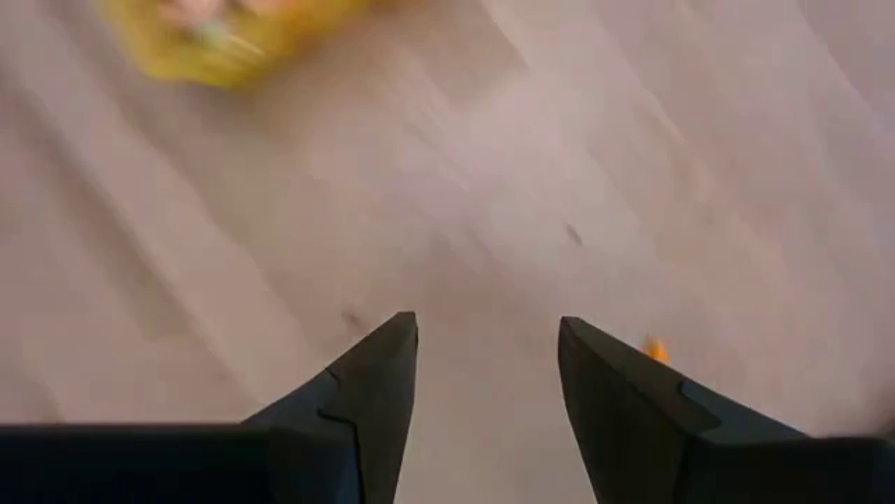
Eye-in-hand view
Prompt: Fingertips to the yellow basket at 210,41: how far?
Response: I estimate 22.3cm.

